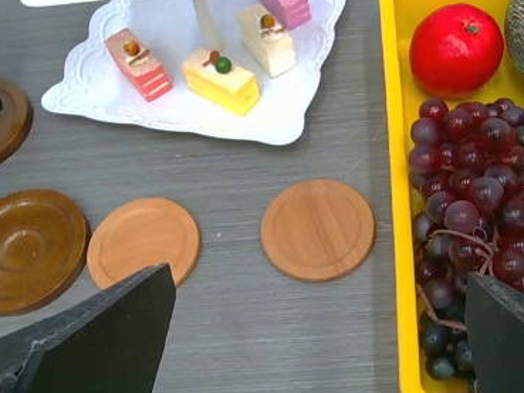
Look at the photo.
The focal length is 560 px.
Question: the coaster at (318,223), width
(A) 17mm (B) 30mm (C) 51mm (D) 88mm
Answer: (D)

